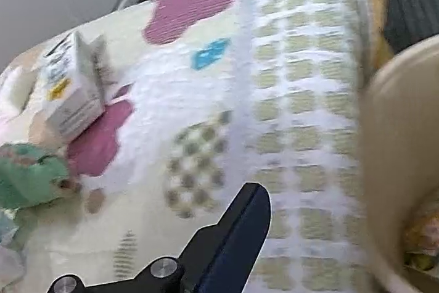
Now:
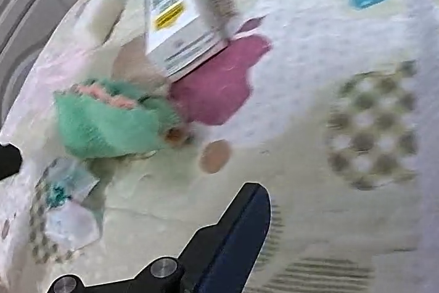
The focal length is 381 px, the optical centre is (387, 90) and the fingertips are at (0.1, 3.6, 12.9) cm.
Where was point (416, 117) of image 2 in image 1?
[226, 157]
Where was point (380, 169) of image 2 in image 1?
[198, 201]
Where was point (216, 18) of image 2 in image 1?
[98, 87]
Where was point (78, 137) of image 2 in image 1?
[0, 192]
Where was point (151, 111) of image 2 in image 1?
[47, 168]
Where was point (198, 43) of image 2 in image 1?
[82, 110]
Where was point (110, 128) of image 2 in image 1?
[21, 183]
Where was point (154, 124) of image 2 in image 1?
[49, 178]
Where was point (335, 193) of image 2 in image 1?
[168, 223]
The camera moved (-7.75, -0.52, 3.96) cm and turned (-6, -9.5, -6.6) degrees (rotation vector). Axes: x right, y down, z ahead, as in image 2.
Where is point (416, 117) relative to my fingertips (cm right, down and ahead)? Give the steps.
In image 1: (226, 157)
Lens distortion: too large to triangulate
Depth ≈ 18.8 cm
Right of the camera = (x − centre x) × depth ÷ focal length = (416 − 387) × 18.8 ÷ 381 = 1.4 cm
Down from the camera = (y − centre y) × depth ÷ focal length = (117 − 90) × 18.8 ÷ 381 = 1.3 cm
From the fingertips = (right, down, depth) − fingertips = (1.4, 1.3, 18.8) − (0.1, 3.6, 12.9) = (1.3, -2.3, 5.9) cm
Between the fingers? no
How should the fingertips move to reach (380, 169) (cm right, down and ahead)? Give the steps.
In image 1: (198, 201)
Lens distortion: too large to triangulate
Depth ≈ 17.5 cm
Right of the camera = (x − centre x) × depth ÷ focal length = (380 − 387) × 17.5 ÷ 381 = -0.3 cm
Down from the camera = (y − centre y) × depth ÷ focal length = (169 − 90) × 17.5 ÷ 381 = 3.6 cm
From the fingertips = (right, down, depth) − fingertips = (-0.3, 3.6, 17.5) − (0.1, 3.6, 12.9) = (-0.4, 0.0, 4.6) cm
Between the fingers? no
